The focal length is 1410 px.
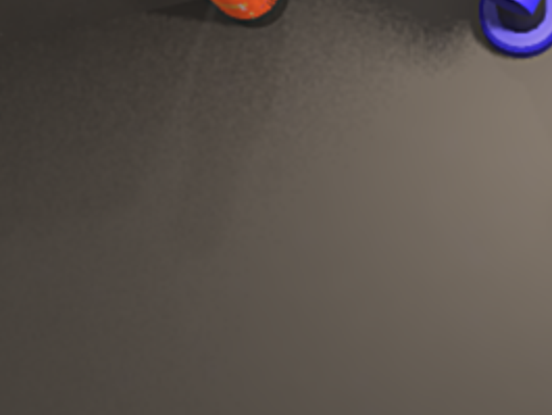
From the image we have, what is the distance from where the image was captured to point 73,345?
1.252 meters

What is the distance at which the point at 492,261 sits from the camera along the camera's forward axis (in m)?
1.189

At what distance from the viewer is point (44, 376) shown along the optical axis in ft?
4.116

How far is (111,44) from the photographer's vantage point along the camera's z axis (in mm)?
1271
